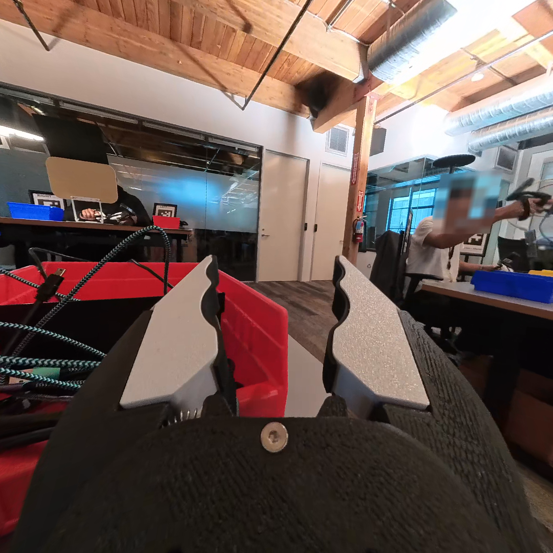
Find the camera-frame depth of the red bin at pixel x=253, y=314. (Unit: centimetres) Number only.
20.9
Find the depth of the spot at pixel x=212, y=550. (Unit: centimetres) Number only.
3.7
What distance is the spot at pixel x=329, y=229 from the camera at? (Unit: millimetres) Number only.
4960
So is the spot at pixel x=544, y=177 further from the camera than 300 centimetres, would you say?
yes
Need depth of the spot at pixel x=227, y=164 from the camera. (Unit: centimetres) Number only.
392.9
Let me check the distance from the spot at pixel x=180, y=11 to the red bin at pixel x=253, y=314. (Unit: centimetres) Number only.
423.4
